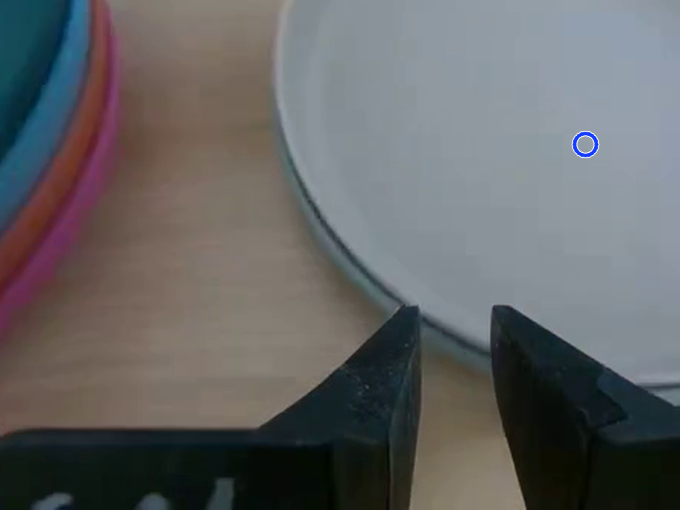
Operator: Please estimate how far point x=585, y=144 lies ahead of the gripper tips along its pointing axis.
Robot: approx. 3.1 inches
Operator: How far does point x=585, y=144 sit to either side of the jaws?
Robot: right 2.0 inches
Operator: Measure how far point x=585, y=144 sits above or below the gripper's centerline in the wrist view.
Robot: up 1.0 inches
